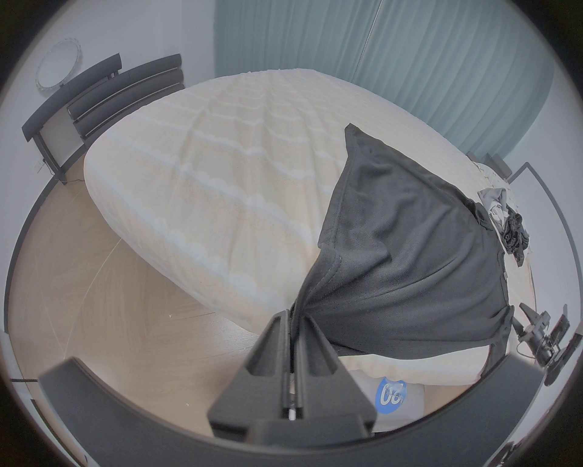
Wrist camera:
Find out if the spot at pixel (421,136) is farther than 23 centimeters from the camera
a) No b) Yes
b
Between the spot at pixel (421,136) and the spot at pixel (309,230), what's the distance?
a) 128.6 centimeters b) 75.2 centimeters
b
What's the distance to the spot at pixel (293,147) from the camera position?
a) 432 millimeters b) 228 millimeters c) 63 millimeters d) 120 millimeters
b
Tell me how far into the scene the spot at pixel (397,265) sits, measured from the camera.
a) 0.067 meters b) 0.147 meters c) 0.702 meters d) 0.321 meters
b
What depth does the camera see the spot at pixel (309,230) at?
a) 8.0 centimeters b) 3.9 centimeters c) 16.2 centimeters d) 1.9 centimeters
c
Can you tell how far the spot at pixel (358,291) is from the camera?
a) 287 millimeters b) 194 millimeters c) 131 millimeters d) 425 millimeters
c
